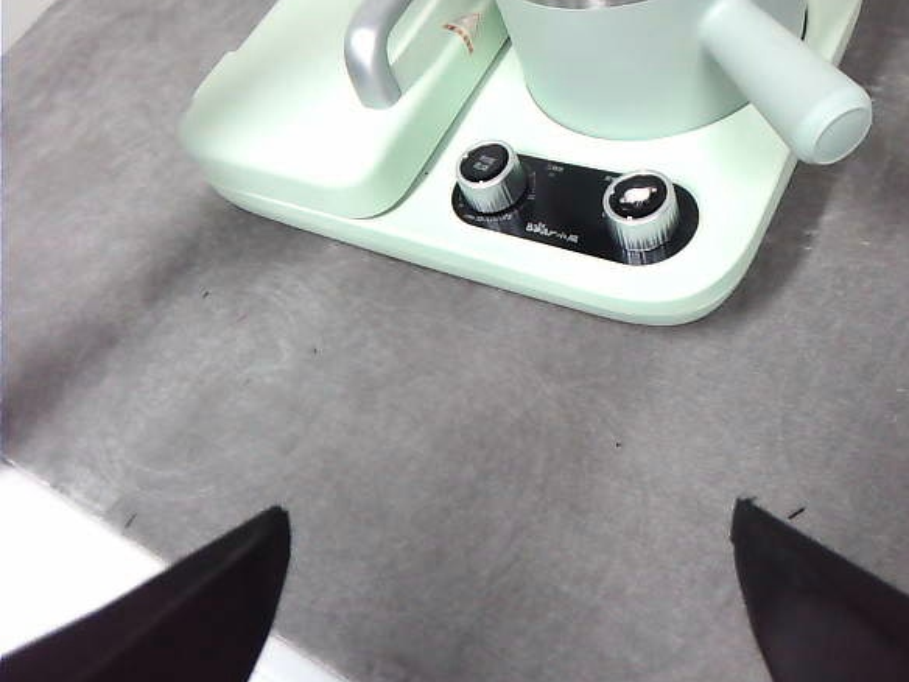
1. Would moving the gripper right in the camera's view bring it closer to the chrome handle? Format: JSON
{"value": "no"}
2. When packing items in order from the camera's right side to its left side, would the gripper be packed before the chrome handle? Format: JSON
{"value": "yes"}
